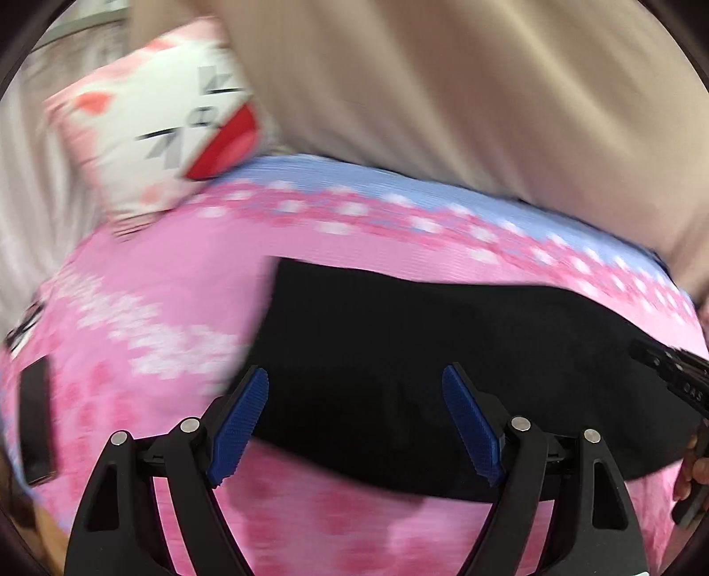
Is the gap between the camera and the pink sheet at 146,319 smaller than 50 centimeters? yep
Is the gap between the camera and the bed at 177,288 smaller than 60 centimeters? yep
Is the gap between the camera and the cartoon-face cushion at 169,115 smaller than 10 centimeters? nope
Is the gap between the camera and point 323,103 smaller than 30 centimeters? nope
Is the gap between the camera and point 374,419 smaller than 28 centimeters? yep
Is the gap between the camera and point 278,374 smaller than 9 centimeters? nope
